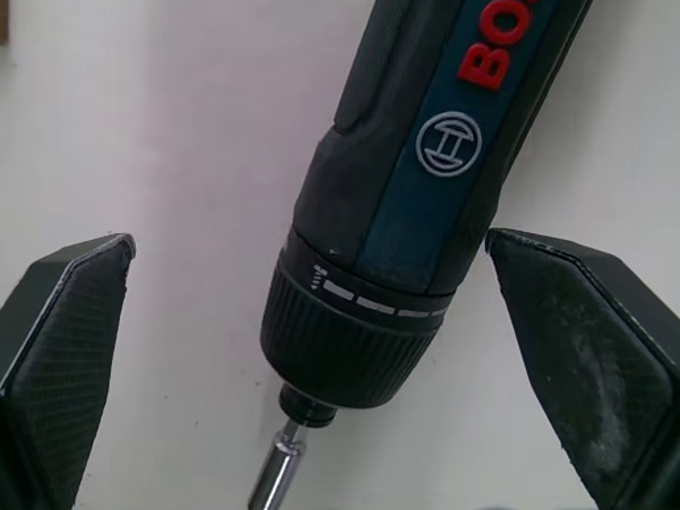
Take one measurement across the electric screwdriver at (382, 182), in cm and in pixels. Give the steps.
Physical size ~ 3.6 cm
Edges: (316, 151), (486, 230)
Size in the image = sqrt((486 - 316)**2 + (230 - 151)**2) = 187 px
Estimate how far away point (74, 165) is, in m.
0.150
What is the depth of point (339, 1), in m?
0.115
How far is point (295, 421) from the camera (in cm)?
12.1
